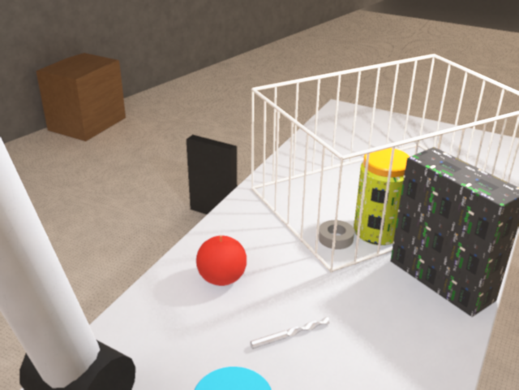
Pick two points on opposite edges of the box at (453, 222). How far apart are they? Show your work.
Physical span ≈ 20.3 cm
Endpoints: (433, 290), (470, 165)
Span in pixels = sqrt((470 - 433)^2 + (290 - 165)^2) = 130 px
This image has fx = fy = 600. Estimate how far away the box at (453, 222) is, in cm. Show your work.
Depth = focal length * physical span / span in pixels = 600 * 20.3 / 130 = 93.7 cm
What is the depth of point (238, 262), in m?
0.902
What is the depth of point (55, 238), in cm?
235.4
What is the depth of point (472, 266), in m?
0.850
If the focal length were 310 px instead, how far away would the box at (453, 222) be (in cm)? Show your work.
Depth = focal length * physical span / span in pixels = 310 * 20.3 / 130 = 48.4 cm
